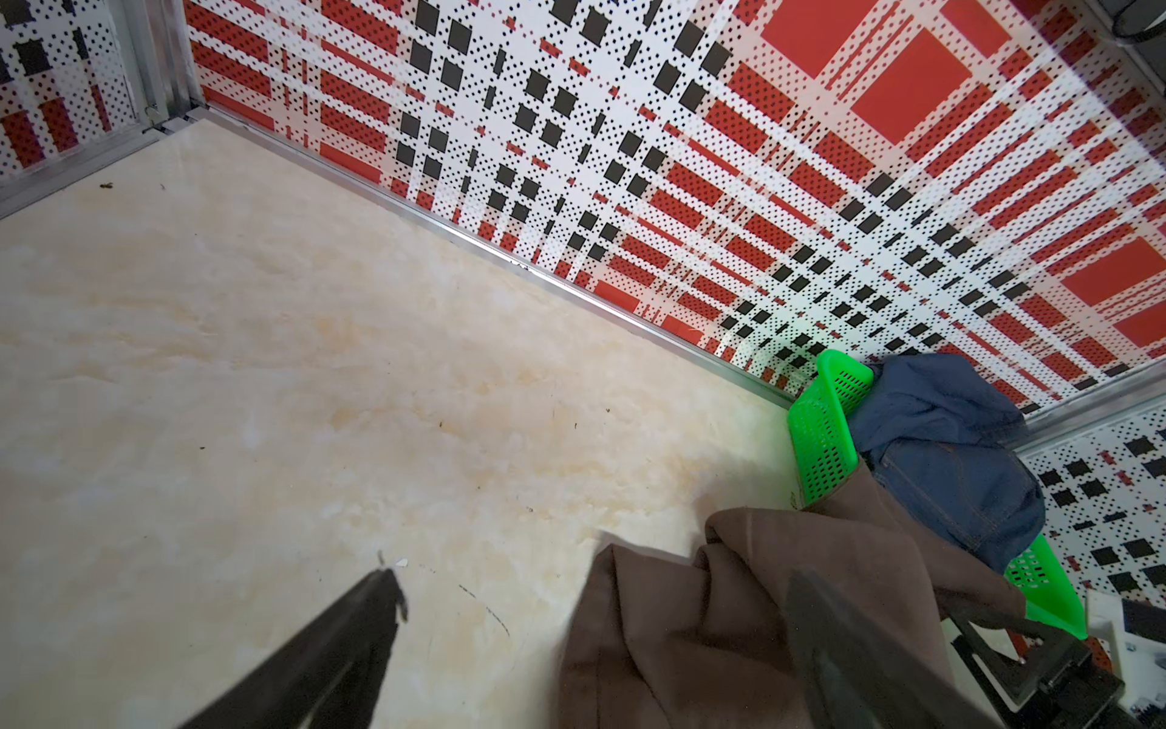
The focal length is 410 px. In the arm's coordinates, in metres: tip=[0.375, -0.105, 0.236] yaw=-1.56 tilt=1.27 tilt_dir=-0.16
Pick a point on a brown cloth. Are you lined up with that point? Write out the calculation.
Brown cloth: pixel (678, 651)
Spot straight below the gripper: (410, 701)
Gap right in the picture ≈ 0.190 m
Gap up in the picture ≈ 0.036 m
Picture right, in the arm's axes = (cos(yaw), sin(yaw)) = (cos(-1.56), sin(-1.56)) = (0.011, -1.000)
Picture up, in the arm's axes = (-sin(yaw), cos(yaw)) = (1.000, 0.011)
Move = gap right × picture right + gap up × picture up = 0.190 × (0.011, -1.000) + 0.036 × (1.000, 0.011) = (0.038, -0.190) m
Target = tip + move = (0.375, -0.105) + (0.038, -0.190) = (0.413, -0.295) m
Length of the move = √(0.038² + (-0.190)²) = 0.194 m
Lined up (within 0.02 m)? 0.194 ≥ 0.02, so no
